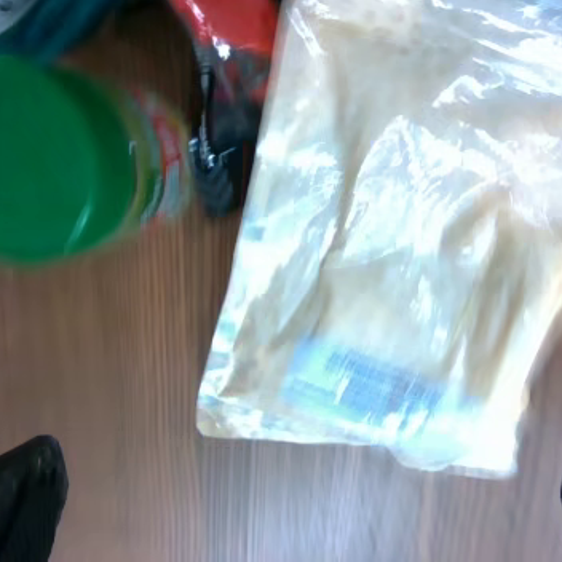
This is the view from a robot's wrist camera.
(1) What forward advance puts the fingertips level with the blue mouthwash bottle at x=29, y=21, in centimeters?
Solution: About 18.3 centimeters along the axis.
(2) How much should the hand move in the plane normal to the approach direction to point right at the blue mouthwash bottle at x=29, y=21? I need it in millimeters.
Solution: In the gripper's own frame, pointing the fingers straight at the blue mouthwash bottle at x=29, y=21 calls for a shift of 129 millimeters to the left and 78 millimeters up.
